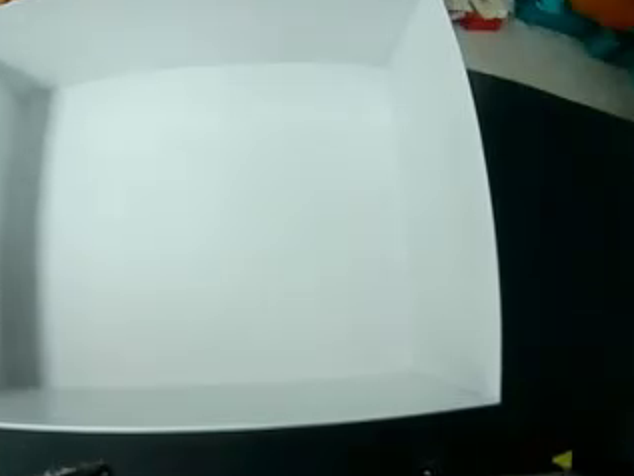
Question: Between the surface at <483, 237> and the surface at <499, 343>, how far is it (cm)?
Answer: ~6.1 centimeters.

Question: How far back from the lens is the surface at <199, 87> (cm)?
Answer: ~36.9 centimeters.

Question: Let me know whether the surface at <197, 237> is farther from the camera than 49 centimeters.
Answer: No.

